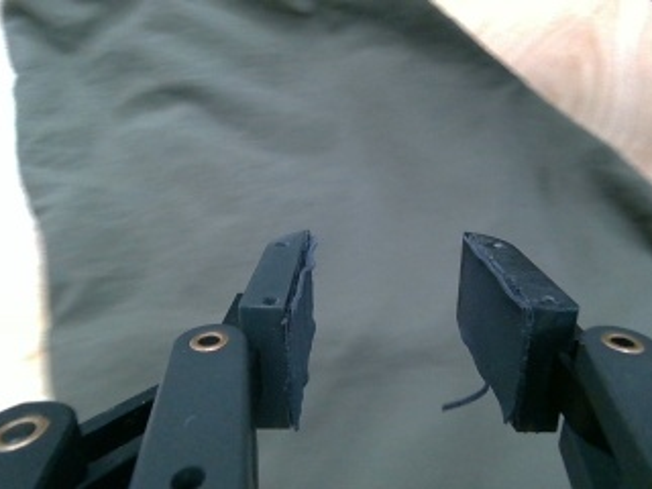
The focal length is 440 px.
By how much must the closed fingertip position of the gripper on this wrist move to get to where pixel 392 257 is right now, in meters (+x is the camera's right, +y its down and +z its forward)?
(0.016, -0.001, 0.097)

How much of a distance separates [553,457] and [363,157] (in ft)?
0.543

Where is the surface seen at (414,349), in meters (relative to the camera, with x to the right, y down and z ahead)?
(0.038, 0.045, 0.187)

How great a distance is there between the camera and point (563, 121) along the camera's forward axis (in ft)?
0.906

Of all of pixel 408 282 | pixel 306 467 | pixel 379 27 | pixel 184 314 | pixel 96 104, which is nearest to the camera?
pixel 306 467

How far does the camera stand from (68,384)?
0.165m

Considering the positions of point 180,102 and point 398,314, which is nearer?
point 398,314

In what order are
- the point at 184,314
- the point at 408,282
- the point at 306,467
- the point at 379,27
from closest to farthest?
the point at 306,467
the point at 184,314
the point at 408,282
the point at 379,27

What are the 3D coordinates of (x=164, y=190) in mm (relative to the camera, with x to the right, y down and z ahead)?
(-76, -26, 213)

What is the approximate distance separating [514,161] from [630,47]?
191 mm

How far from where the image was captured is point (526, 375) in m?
0.073

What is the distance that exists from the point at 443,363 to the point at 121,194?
0.164m

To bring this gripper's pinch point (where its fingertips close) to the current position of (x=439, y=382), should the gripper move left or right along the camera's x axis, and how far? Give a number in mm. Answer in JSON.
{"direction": "right", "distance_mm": 31}

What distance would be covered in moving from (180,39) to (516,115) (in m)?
0.214

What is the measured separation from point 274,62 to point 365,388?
203 millimetres

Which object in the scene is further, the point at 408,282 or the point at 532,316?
the point at 408,282

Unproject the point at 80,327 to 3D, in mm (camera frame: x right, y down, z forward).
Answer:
(-95, 32, 177)

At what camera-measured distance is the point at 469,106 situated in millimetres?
276

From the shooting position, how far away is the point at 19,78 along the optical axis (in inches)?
9.79

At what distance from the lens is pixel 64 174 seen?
0.215 m

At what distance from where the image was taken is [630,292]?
0.703 ft

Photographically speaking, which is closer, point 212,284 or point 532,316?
point 532,316

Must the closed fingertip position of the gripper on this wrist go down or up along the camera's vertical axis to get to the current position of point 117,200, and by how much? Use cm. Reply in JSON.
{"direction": "up", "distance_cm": 2.8}

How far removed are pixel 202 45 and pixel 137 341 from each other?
18.7 cm

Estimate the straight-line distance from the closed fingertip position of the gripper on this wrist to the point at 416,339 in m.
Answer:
0.087

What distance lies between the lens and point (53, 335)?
6.90 inches

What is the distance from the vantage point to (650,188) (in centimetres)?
24.3
